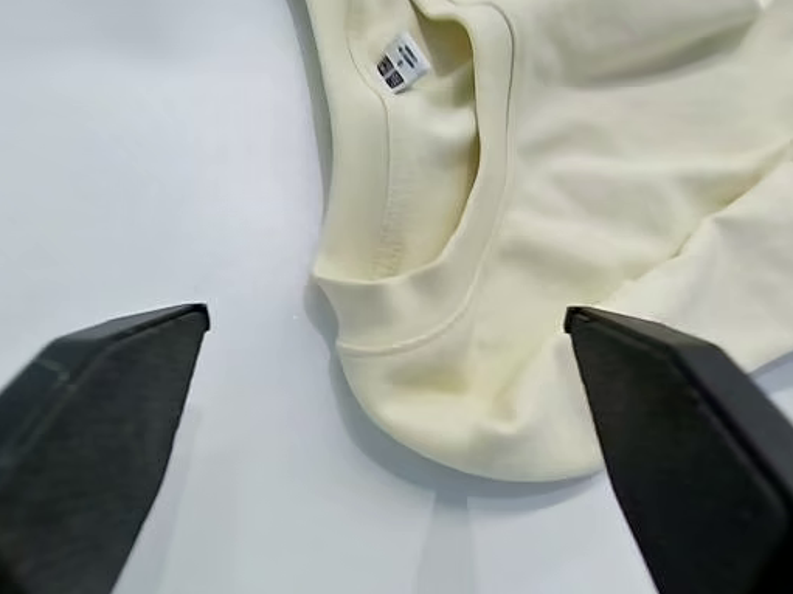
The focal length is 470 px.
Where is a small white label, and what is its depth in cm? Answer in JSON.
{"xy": [401, 65], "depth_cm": 15.9}
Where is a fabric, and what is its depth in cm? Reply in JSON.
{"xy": [638, 132], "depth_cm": 19.1}
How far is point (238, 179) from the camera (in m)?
0.133
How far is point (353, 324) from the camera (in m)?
0.125
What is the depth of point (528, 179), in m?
0.165
